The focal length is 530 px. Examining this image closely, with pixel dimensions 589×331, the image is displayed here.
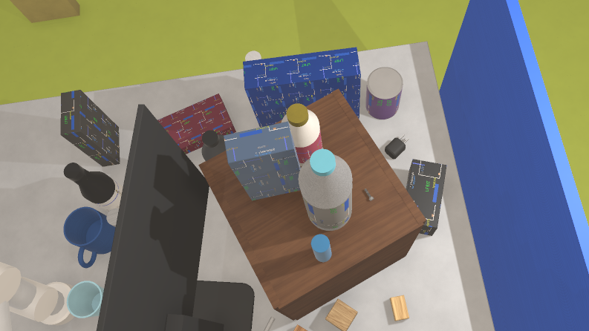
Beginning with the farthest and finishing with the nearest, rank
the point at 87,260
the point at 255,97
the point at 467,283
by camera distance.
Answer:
the point at 87,260 → the point at 467,283 → the point at 255,97

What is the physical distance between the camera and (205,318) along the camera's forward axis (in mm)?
1062

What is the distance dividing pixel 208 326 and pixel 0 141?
710 mm

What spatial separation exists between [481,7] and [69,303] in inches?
39.16

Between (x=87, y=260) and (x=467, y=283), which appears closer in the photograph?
(x=467, y=283)

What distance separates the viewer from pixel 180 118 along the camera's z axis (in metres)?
1.188

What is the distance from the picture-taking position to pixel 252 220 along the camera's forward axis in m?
0.835

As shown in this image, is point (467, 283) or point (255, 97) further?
point (467, 283)

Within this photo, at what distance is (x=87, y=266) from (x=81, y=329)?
0.133 m

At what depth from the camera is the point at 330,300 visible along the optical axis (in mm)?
1053

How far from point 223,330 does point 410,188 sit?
1.521ft

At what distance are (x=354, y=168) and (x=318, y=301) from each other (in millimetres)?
274

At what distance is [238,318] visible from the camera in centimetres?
105.6

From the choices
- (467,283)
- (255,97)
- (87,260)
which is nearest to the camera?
(255,97)

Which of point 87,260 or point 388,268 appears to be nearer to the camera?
point 388,268

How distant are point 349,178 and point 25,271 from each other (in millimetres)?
823

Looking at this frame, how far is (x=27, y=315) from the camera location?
977mm

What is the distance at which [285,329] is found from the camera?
1049 mm

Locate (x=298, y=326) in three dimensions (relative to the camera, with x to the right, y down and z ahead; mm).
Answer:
(7, 309, 1022)

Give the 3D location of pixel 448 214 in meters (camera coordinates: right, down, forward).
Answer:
(0.320, 0.101, 1.093)

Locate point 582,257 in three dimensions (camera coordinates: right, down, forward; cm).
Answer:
(42.2, 13.5, 77.0)

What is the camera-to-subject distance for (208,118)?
46.49 inches

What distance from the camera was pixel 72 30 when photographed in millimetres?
2122
